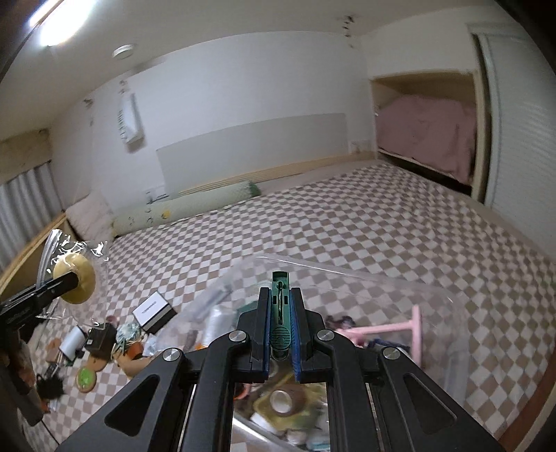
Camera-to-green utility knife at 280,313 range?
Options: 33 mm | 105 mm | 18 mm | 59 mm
105 mm
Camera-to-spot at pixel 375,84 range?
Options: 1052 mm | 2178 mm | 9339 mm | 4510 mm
1052 mm
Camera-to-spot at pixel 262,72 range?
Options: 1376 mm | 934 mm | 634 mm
934 mm
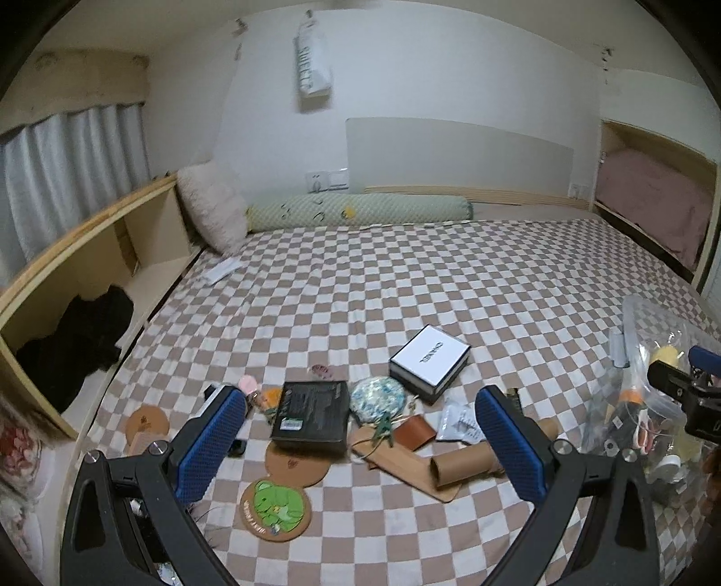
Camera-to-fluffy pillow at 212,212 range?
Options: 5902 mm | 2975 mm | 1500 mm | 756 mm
756 mm
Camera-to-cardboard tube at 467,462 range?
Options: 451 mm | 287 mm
287 mm
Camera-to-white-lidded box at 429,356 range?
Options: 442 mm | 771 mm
442 mm
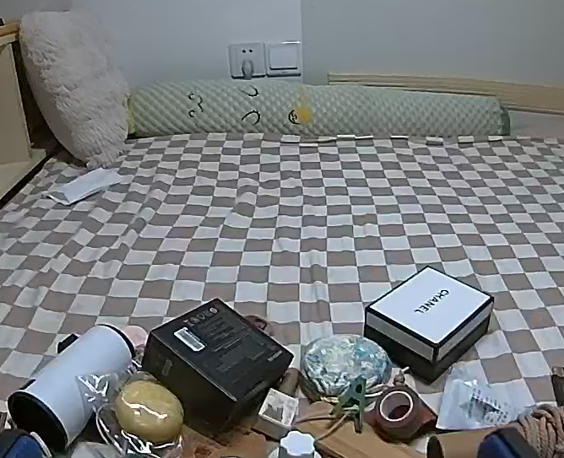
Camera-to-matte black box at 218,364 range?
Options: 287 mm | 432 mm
432 mm
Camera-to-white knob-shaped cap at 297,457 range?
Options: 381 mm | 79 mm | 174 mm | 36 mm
381 mm
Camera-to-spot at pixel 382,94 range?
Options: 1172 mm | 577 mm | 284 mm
1172 mm
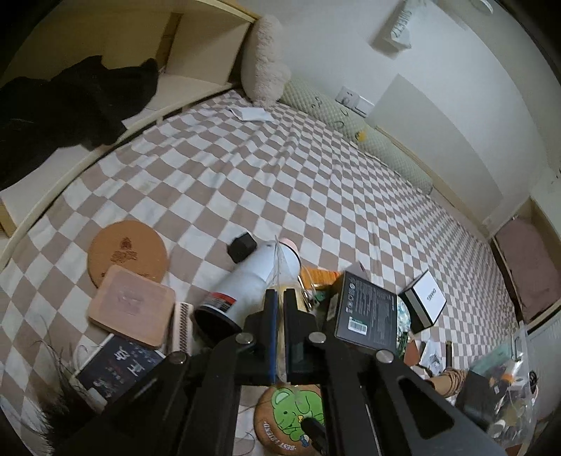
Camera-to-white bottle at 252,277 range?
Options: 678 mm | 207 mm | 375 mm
207 mm
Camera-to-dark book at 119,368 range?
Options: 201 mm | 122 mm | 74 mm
122 mm
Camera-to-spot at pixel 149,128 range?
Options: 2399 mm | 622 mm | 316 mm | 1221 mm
316 mm
